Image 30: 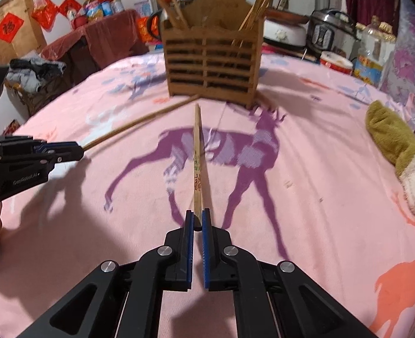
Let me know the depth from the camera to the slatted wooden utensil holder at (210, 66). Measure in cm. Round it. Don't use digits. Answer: Twenty-three centimetres
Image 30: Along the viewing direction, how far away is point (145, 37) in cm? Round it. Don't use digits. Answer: One hundred fifty-seven centimetres
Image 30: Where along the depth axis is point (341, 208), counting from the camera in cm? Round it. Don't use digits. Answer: Thirteen centimetres
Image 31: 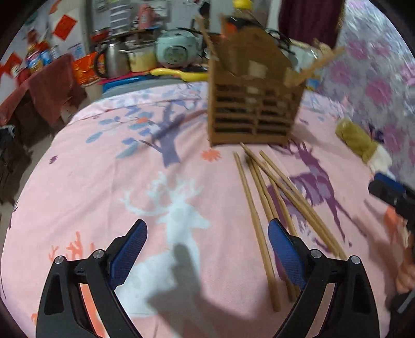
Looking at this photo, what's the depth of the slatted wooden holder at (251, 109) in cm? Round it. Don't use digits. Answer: Twenty-one centimetres
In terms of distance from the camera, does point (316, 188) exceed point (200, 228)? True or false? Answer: True
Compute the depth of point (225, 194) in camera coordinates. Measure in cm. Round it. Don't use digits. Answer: Nineteen centimetres
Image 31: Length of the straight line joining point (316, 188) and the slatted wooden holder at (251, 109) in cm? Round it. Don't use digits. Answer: Fifteen centimetres
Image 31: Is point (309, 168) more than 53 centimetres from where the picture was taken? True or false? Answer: False
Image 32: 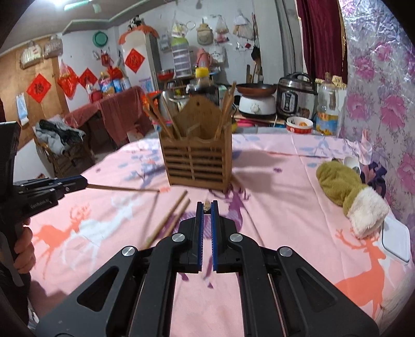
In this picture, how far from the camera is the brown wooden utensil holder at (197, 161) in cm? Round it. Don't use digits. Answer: Thirty-three centimetres
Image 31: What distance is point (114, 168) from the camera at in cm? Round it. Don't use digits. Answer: Twenty centimetres
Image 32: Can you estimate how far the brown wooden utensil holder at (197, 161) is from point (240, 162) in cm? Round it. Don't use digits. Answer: Sixteen centimetres
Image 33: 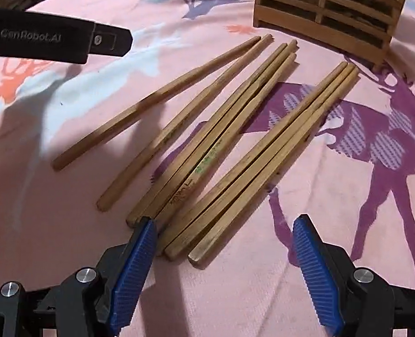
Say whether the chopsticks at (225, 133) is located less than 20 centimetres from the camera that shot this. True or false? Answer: True
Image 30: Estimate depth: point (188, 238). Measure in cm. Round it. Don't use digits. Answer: Nine centimetres
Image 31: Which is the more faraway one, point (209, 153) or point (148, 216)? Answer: Point (209, 153)
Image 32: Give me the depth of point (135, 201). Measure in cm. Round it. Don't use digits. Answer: Thirty-three centimetres
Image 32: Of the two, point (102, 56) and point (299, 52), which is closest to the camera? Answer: Point (299, 52)
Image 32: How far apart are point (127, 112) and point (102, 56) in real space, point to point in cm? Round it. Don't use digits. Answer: One hundred sixty-two centimetres
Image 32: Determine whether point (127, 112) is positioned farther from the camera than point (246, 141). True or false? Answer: True
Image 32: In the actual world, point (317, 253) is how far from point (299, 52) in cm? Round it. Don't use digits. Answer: Two hundred thirty-seven centimetres
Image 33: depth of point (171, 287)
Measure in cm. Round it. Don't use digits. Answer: Twelve centimetres
